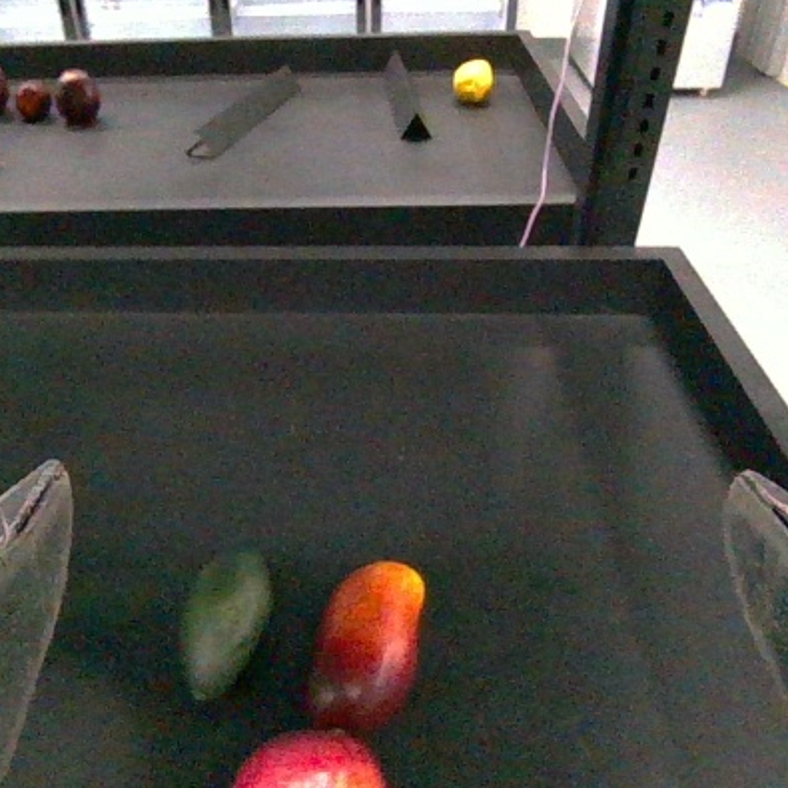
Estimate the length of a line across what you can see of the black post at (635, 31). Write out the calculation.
Physical size: about 7.0 cm
Opposite edges: (605, 24), (680, 42)
Apparent size = sqrt((680 - 605)^2 + (42 - 24)^2) = 77 px
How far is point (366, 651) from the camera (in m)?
0.464
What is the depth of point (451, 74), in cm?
153.3
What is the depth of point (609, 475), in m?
0.651
